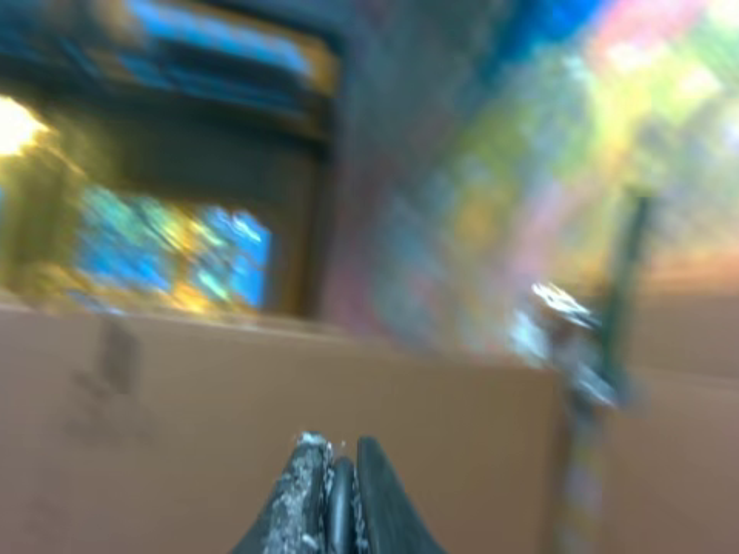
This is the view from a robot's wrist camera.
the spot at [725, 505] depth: 53 cm
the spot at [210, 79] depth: 205 cm
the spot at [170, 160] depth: 201 cm
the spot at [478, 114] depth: 154 cm
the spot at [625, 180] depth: 101 cm
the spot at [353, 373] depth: 61 cm
